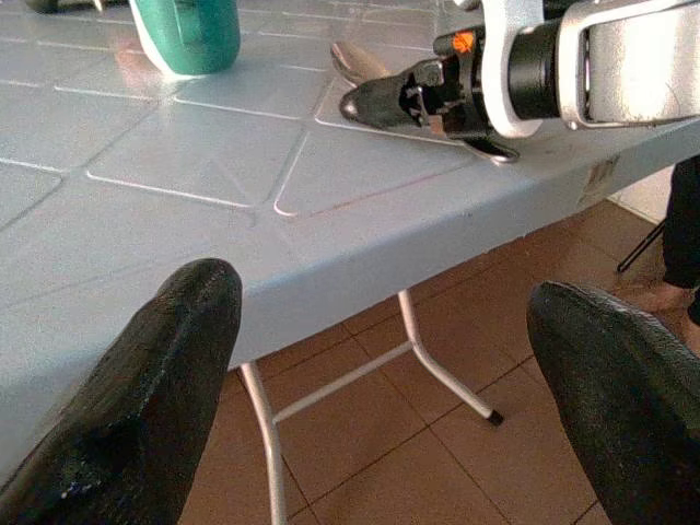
From the camera's viewpoint, the farther of the point at 256,263 and the point at 639,401 is the point at 256,263.
The point at 675,480 and the point at 657,144 differ in depth, and the closer of them is the point at 675,480.
The nearer to the camera, of the point at 541,161 and the point at 396,439, is the point at 541,161.
The point at 166,253 lies at roughly 18.7 centimetres from the camera.
The segment joining the point at 396,439 and the point at 166,253 has a length of 78.6 centimetres.
In the real scene, the point at 657,144 and the point at 541,161 are separated by 10.9 centimetres, point to point.
